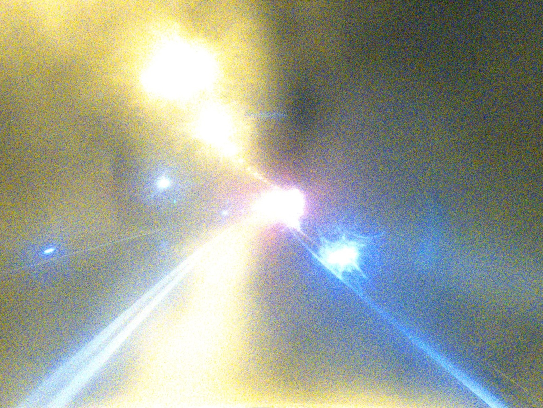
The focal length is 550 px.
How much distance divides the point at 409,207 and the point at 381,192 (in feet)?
10.0

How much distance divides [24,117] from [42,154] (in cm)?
206

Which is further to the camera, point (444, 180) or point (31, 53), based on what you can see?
point (31, 53)

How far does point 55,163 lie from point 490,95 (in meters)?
14.5

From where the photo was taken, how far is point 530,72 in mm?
7252

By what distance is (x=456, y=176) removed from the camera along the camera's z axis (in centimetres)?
996

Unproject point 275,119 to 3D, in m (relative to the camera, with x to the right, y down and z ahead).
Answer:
(0.19, -3.67, 25.10)

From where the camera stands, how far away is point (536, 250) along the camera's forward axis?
7.24m

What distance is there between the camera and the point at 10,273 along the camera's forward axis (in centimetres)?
1140

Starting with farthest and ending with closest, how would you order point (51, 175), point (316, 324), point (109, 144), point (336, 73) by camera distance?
point (109, 144) > point (51, 175) > point (336, 73) > point (316, 324)

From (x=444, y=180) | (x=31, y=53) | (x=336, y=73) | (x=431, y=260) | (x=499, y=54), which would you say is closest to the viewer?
(x=499, y=54)

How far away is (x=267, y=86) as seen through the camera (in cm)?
1776

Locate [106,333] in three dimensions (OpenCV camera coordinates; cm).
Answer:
(-191, 142, 630)

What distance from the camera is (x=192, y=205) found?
202ft

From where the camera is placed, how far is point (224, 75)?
1614 centimetres

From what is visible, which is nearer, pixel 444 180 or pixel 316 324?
pixel 316 324

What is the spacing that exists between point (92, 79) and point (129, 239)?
295 inches

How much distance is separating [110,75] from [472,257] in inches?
442

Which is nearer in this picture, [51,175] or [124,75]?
[124,75]

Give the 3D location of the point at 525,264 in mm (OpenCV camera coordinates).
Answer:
(3368, 763, 7346)

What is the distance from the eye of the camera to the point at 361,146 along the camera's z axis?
731 inches

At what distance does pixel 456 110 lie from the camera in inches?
389

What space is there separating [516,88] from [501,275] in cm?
249
